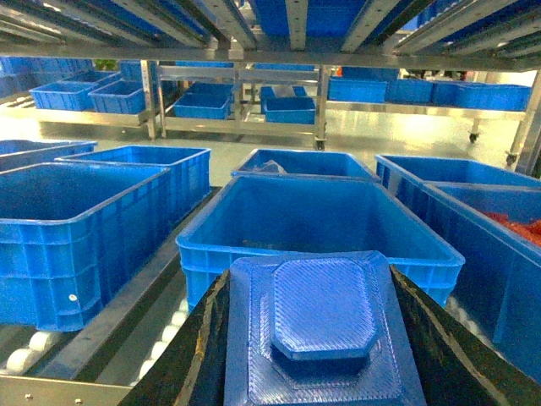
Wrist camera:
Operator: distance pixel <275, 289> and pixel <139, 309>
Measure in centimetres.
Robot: 48.7 centimetres
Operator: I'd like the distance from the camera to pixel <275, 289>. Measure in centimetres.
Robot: 7.8 centimetres
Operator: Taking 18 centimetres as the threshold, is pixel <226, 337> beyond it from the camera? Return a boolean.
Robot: false
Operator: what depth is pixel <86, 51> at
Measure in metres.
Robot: 1.108 metres
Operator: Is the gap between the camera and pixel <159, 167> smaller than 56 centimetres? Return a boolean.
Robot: false
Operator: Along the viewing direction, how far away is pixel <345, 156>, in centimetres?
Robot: 117.8 centimetres
